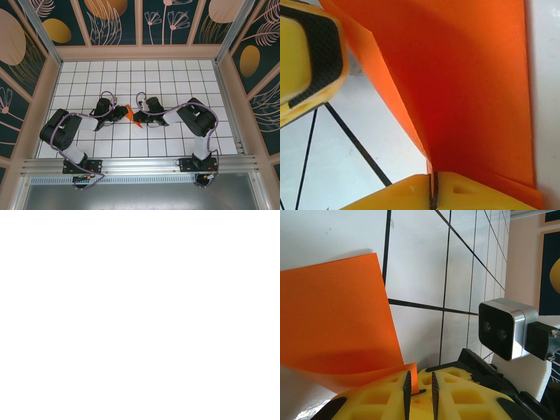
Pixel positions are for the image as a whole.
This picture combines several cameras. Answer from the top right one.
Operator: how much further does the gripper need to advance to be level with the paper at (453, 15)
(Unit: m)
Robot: 0.028 metres
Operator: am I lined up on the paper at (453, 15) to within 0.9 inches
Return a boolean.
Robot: false
